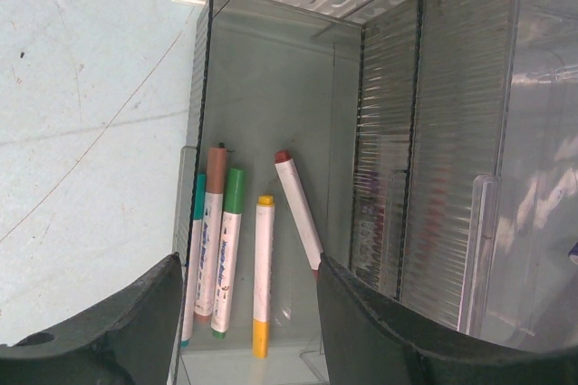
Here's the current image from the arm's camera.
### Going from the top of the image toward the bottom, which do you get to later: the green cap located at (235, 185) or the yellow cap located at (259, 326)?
The yellow cap

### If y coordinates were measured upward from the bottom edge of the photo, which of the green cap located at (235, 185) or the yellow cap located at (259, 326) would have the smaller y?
The yellow cap

